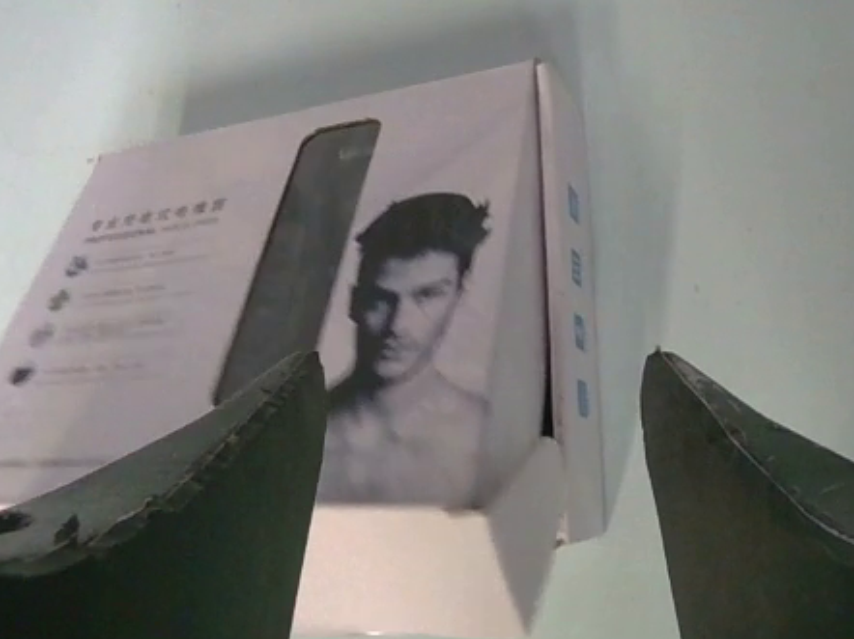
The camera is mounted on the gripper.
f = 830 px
How far does the white box at (385, 248) sit to either side of the jaws? Tell me briefly.
Roughly 4.0 centimetres to the left for the white box at (385, 248).
Tell me whether the jaws would still fall short of the white box at (385, 248) once pushed 21 centimetres along their axis. (yes/no)
No.
